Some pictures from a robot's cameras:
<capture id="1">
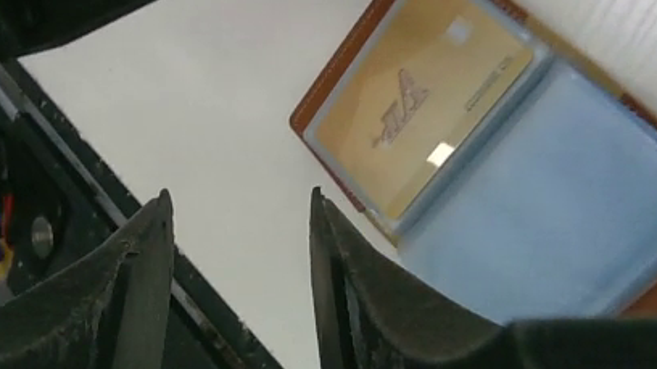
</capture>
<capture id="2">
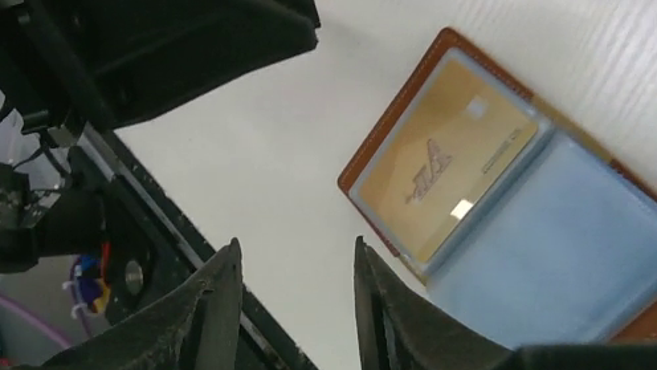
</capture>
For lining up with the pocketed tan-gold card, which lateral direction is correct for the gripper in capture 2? right
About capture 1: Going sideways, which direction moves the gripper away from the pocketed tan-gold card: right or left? left
